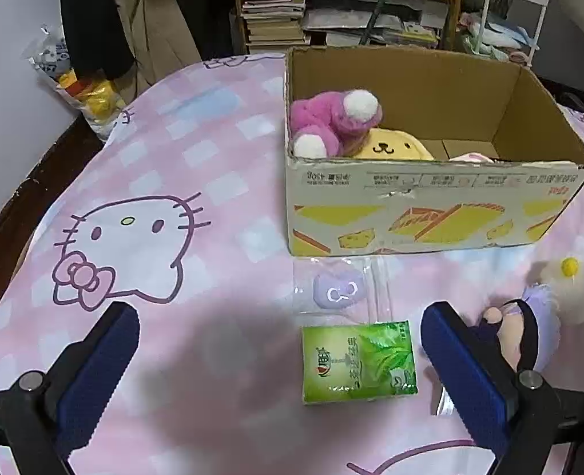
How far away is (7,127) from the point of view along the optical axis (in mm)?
775

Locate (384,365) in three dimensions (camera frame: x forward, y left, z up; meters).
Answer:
(0.216, -0.061, -0.085)

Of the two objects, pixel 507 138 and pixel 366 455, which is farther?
pixel 507 138

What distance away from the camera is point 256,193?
32.8 cm

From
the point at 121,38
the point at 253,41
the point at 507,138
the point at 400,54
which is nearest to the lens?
the point at 400,54

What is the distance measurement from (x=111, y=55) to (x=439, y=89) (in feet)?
3.067

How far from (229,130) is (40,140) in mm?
963

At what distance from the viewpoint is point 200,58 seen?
0.997 meters

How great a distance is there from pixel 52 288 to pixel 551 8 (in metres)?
1.662

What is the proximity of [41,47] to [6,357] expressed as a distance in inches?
37.96

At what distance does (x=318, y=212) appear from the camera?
235 millimetres

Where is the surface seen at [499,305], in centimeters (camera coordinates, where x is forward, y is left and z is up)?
(25.8, -17.4, -6.0)

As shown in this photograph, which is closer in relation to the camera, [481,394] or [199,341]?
[481,394]

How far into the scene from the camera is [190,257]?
29.2 centimetres

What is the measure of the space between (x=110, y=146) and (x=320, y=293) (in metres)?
0.351

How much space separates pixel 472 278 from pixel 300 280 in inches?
5.81

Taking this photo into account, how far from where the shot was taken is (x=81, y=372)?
7.2 centimetres

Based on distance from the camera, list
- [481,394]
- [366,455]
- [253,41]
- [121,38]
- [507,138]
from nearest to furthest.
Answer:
[481,394], [366,455], [507,138], [121,38], [253,41]

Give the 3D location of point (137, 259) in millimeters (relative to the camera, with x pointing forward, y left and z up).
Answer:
(296, 138, -22)

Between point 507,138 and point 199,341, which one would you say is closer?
point 199,341

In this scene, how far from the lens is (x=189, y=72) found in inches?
20.53

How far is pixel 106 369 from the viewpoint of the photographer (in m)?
0.085

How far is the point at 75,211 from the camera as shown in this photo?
344 mm
